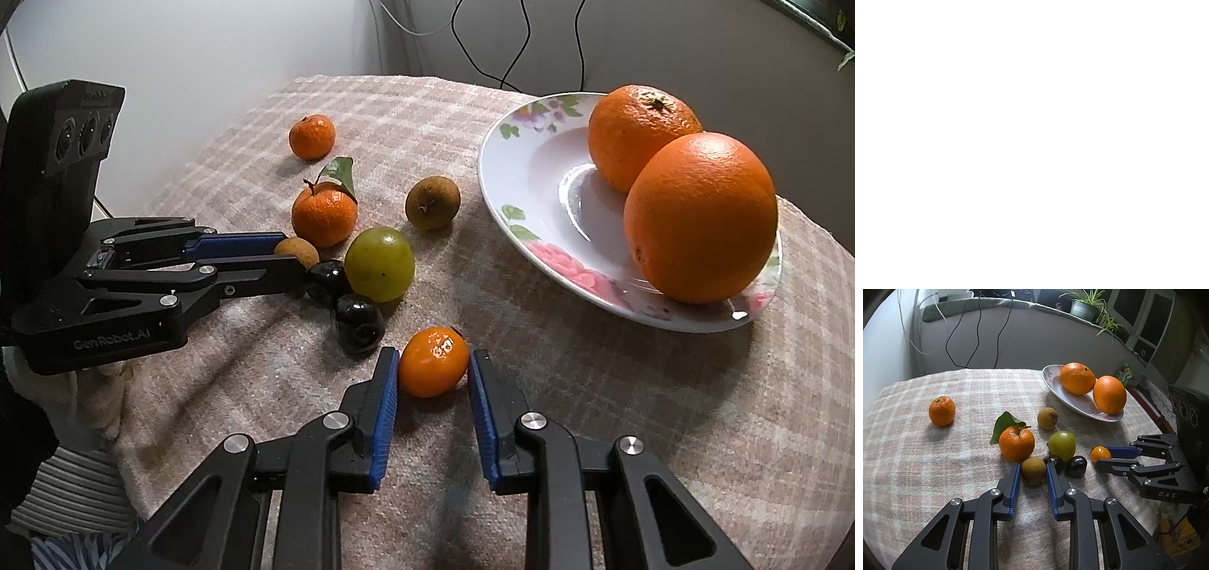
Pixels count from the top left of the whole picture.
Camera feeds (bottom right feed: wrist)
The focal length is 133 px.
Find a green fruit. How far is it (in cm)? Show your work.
Position in the image: (1062, 445)
Opposite edges: (1049, 437), (1075, 451)
Size in the image = sqrt((1075 - 1049)^2 + (451 - 437)^2) = 30 px
Physical size: about 3.4 cm
Distance from the camera = focal length * physical size / size in the image = 133 * 3.4 / 30 = 15.1 cm
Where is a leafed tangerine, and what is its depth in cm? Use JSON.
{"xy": [1017, 443], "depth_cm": 12.4}
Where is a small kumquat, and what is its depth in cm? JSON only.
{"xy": [1100, 453], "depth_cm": 15.1}
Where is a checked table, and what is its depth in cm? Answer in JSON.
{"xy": [927, 473], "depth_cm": 10.4}
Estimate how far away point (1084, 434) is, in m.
0.198
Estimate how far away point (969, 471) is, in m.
0.122
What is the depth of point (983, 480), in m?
0.120
